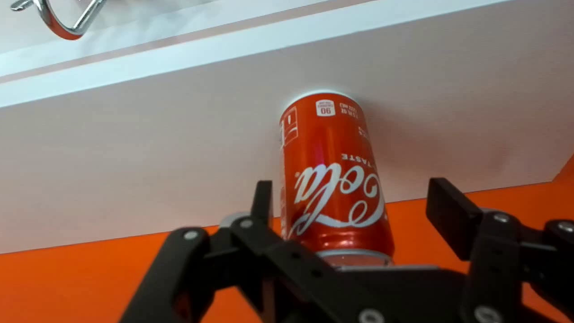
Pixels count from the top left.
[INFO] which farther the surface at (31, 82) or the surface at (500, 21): the surface at (31, 82)
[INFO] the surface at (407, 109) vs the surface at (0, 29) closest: the surface at (407, 109)
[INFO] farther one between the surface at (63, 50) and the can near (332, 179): the surface at (63, 50)
